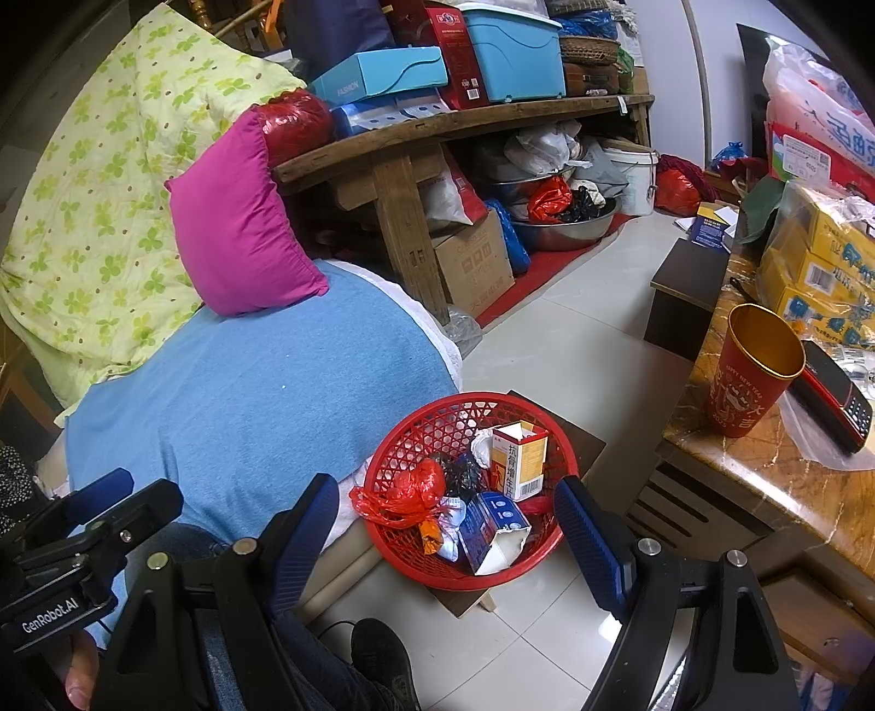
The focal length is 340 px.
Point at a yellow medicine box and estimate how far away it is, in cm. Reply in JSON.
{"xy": [517, 462], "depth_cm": 36.1}
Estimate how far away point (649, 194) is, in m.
1.296
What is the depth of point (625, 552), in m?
0.069
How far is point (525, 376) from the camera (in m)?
0.892
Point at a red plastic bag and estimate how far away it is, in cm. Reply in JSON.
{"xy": [413, 489], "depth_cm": 38.0}
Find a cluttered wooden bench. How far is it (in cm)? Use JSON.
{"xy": [465, 125], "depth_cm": 61.5}
